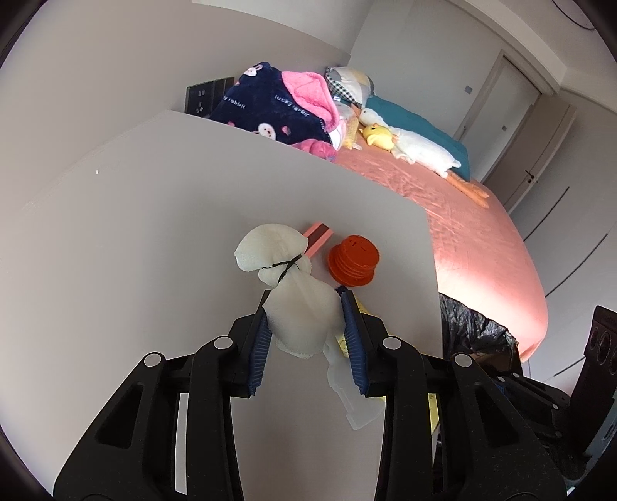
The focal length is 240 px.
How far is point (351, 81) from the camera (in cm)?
140.3
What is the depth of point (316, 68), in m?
1.12
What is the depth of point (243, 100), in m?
0.42
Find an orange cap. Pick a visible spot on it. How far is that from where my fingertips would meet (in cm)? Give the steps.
Where the fingertips would meet: at (309, 308), depth ≈ 13.1 cm
Orange cap: at (352, 259), depth ≈ 18.6 cm
Forward = object depth - fingertip depth = 18.6 - 13.1 = 5.5 cm
Right of the fingertips ≈ 3.4 cm
Down from the fingertips ≈ -2.4 cm
Distance = √(forward² + right² + down²) = √(5.5² + 3.4² + (-2.4)²) = 6.9 cm
